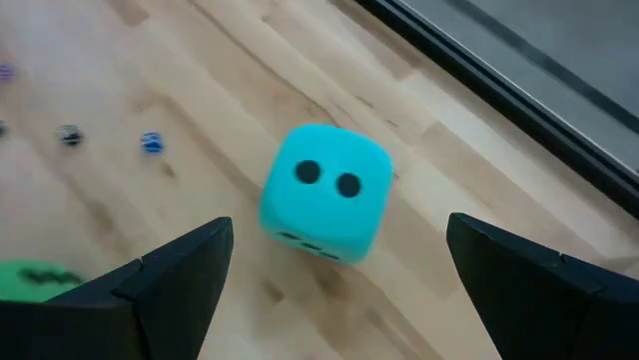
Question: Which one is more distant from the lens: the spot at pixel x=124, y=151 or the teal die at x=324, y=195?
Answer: The spot at pixel x=124, y=151

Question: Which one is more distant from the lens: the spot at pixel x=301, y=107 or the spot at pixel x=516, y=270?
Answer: The spot at pixel x=301, y=107

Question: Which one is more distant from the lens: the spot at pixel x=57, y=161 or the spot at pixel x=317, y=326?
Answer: The spot at pixel x=57, y=161

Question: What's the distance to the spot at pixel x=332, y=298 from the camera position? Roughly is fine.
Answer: Approximately 26 centimeters

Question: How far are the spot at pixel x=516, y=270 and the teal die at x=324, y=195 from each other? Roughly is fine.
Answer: Approximately 14 centimeters

